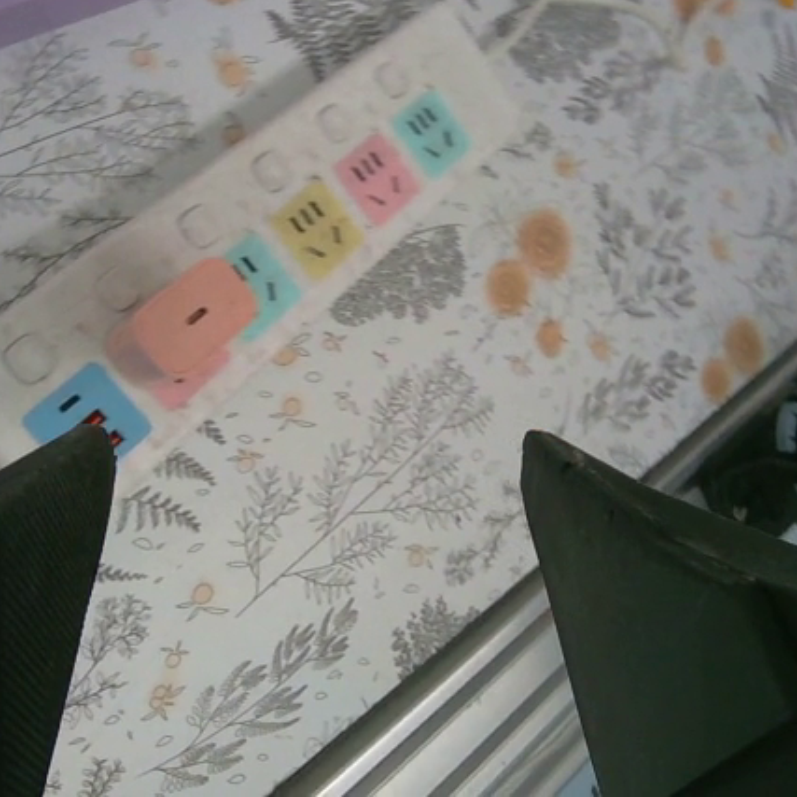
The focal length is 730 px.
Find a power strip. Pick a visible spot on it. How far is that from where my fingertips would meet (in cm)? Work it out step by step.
Where the fingertips would meet: pixel (314, 443), depth: about 14.9 cm
Power strip: pixel (318, 195), depth: about 31.9 cm
Ahead = object depth - fingertip depth = 31.9 - 14.9 = 17.0 cm
Right of the fingertips: about 0.3 cm
Down from the fingertips: about -8.7 cm
Distance = sqrt(ahead^2 + right^2 + down^2) = sqrt(17.0^2 + 0.3^2 + (-8.7)^2) = 19.1 cm
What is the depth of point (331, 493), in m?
0.337
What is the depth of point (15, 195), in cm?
29.2
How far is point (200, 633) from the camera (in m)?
0.302
